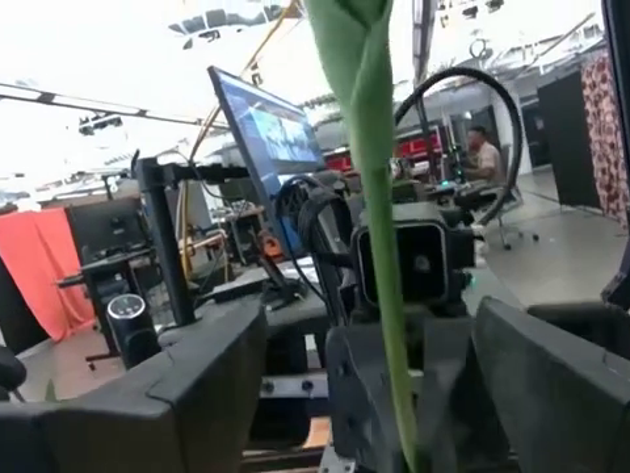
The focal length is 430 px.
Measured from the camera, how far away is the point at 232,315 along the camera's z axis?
9.3 centimetres

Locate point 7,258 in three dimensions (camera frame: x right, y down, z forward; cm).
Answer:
(-328.1, 23.2, 464.1)

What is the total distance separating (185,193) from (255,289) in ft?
0.956

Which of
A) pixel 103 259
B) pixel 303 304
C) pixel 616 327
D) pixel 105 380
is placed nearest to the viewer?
pixel 616 327

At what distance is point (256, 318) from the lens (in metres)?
0.093

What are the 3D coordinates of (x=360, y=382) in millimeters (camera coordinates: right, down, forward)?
(18, 59, 169)

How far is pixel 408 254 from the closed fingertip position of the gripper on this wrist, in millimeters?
107

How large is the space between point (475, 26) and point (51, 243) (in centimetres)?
517.4

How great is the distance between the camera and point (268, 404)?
0.216 metres

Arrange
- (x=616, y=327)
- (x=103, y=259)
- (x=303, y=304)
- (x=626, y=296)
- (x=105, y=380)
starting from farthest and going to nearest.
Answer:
(x=103, y=259), (x=105, y=380), (x=303, y=304), (x=626, y=296), (x=616, y=327)

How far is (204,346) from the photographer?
0.253ft

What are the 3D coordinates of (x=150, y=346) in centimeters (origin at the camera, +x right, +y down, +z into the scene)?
(-55.2, 36.8, 144.5)

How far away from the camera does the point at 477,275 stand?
1.050 metres

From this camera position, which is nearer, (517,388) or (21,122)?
(517,388)

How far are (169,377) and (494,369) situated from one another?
0.225 feet

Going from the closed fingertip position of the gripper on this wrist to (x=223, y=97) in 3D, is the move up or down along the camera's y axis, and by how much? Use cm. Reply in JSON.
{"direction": "up", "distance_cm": 28.9}

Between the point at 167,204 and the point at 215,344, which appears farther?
the point at 167,204

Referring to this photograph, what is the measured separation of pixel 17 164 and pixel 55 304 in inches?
62.01

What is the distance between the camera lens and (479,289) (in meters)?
0.953

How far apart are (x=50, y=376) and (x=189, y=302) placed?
12.021ft

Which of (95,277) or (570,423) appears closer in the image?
(570,423)

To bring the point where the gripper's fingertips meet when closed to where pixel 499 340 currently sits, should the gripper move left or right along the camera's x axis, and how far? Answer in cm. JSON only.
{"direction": "right", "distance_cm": 2.5}

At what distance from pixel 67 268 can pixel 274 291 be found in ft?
15.650

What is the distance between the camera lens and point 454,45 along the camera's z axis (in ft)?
14.464

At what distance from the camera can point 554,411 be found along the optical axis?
0.235ft

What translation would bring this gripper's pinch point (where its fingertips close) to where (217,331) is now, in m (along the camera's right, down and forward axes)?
(-0.034, -0.001, -0.025)

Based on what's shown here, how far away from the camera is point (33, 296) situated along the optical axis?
4.744 m
